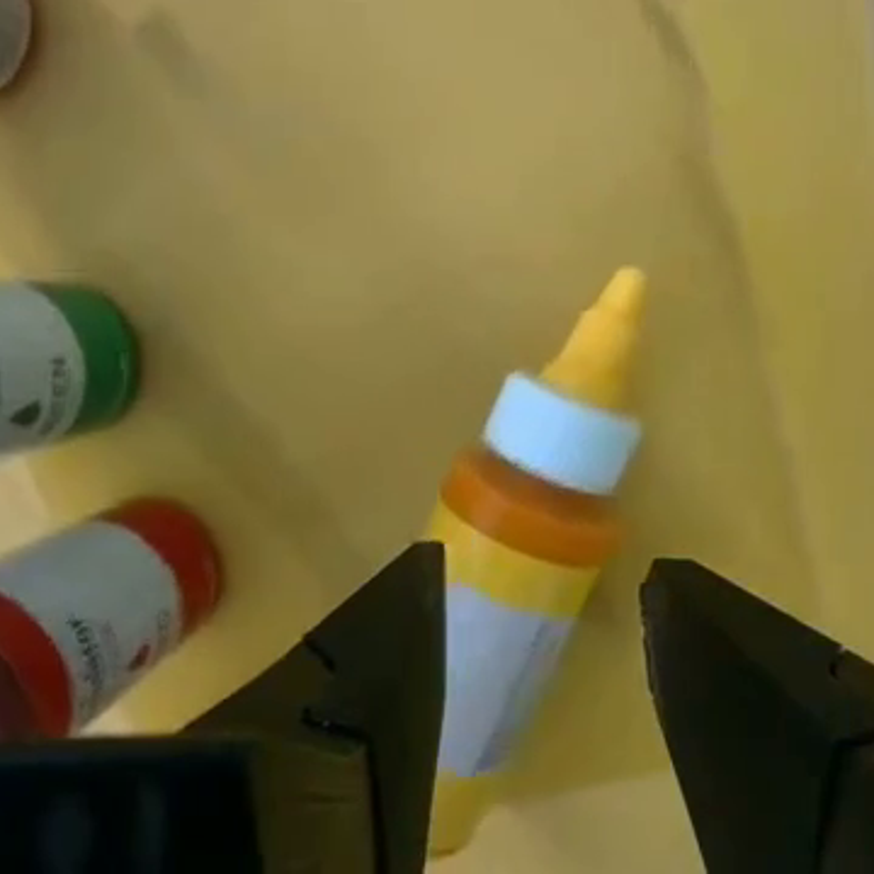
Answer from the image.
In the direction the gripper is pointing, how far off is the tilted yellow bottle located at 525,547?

About 1.2 inches.

